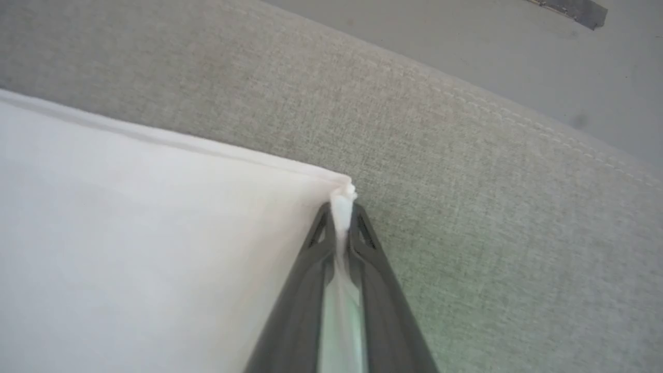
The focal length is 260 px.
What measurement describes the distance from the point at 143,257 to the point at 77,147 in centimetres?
5.0

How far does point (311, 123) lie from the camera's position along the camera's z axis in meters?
0.102

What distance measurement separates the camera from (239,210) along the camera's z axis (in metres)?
0.097

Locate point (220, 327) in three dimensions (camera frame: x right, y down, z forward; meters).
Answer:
(-0.040, 0.051, 0.090)

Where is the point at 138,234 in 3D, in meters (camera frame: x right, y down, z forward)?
(-0.072, 0.018, 0.093)

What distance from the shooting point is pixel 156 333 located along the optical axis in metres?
0.088

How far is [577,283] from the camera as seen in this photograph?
0.321ft

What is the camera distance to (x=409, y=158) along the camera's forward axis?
0.329 feet

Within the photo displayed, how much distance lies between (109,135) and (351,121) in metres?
0.094

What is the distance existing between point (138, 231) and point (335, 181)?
76 millimetres

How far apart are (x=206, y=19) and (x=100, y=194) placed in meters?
0.081

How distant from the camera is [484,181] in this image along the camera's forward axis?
100 mm

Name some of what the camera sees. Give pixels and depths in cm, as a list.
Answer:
- garment (156, 248): 9.3 cm
- grey cushion (466, 182): 10.0 cm

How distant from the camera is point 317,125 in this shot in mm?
102

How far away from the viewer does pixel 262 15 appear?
107mm
